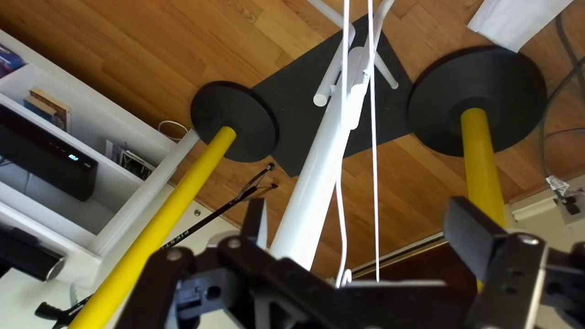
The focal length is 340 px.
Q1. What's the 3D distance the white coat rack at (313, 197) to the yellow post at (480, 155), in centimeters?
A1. Roughly 64.4 cm.

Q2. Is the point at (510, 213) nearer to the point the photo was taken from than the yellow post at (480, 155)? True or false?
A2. False.

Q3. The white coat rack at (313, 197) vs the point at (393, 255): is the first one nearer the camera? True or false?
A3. True.

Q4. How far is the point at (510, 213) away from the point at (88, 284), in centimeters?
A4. Roughly 143.6 cm.

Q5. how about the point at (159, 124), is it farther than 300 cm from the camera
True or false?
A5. False.

